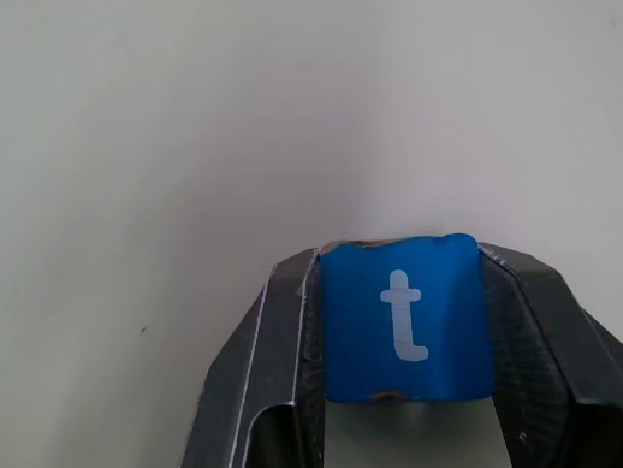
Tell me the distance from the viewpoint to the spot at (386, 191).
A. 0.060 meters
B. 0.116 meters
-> B
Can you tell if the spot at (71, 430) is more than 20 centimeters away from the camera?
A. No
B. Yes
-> A
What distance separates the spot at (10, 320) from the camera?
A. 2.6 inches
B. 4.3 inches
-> B
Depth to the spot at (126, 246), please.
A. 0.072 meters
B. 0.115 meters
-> B
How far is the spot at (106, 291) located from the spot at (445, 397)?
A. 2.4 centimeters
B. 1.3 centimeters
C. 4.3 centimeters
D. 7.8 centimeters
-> D
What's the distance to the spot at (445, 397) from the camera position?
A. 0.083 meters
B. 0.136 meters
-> A
